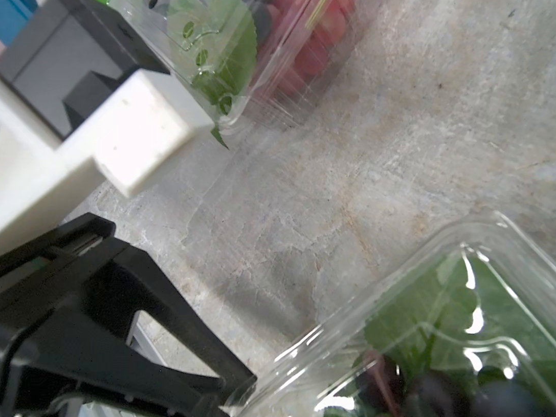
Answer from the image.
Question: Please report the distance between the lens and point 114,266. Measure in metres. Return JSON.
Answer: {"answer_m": 0.155}

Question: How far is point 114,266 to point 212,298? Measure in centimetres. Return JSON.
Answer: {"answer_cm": 11.6}

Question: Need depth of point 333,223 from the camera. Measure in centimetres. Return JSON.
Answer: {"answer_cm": 21.1}

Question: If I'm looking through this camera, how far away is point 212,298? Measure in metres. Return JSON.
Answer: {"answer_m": 0.263}

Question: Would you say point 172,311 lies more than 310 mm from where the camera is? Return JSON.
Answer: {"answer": false}

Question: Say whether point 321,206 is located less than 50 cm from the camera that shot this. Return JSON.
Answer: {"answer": true}

